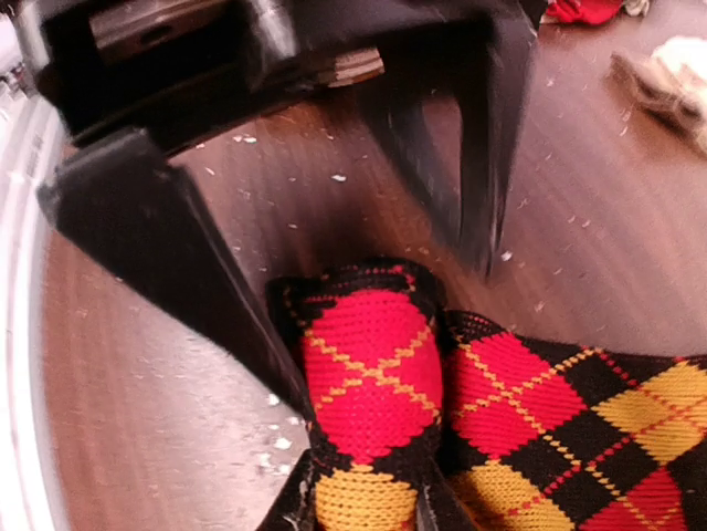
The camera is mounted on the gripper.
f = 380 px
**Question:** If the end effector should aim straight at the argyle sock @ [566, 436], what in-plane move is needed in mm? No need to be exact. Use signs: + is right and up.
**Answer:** (57, 7)

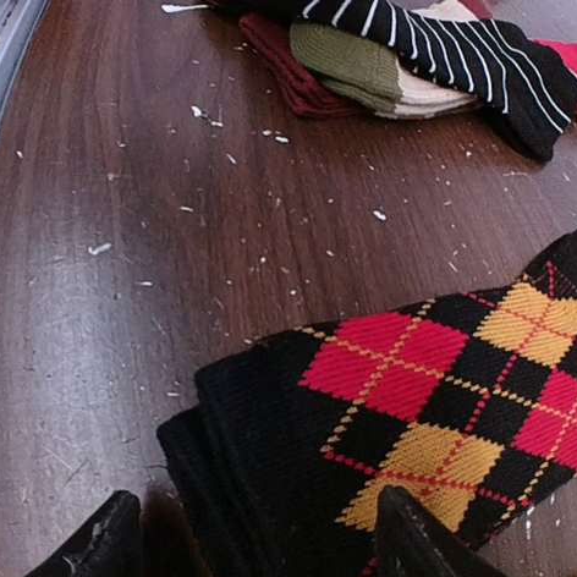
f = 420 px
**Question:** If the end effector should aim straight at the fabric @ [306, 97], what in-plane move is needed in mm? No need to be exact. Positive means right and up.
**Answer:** (20, 97)

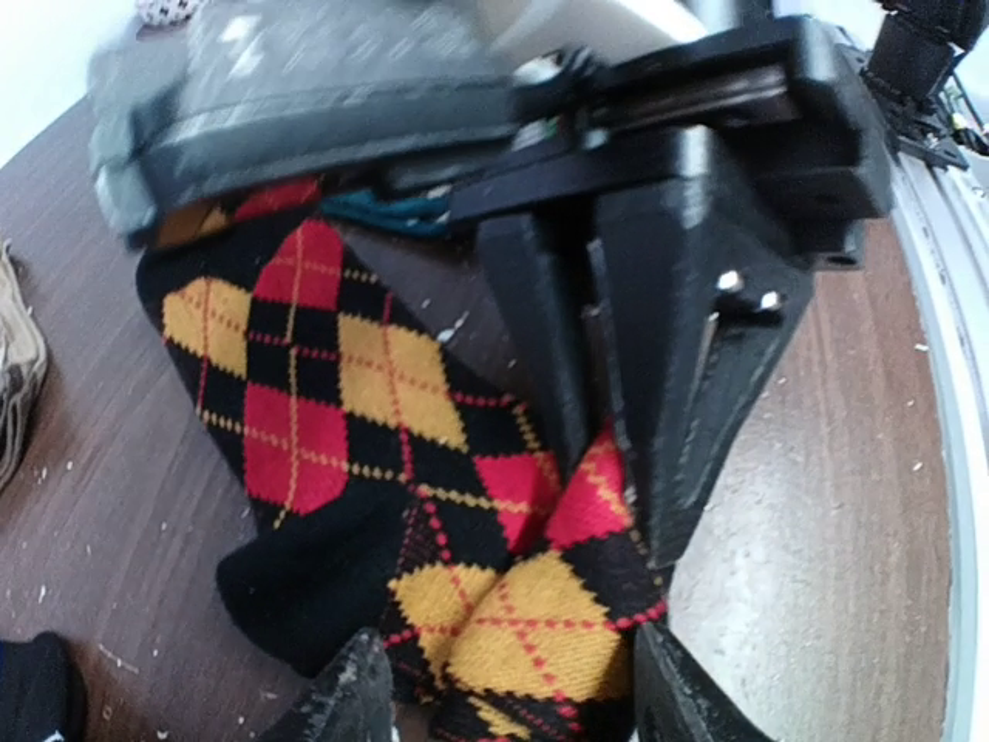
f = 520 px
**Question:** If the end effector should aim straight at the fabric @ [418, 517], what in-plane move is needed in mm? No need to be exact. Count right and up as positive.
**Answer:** (-24, 5)

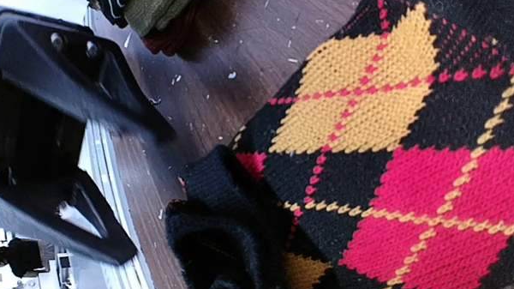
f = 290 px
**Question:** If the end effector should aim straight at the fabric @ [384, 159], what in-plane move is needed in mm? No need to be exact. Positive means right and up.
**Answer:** (28, 56)

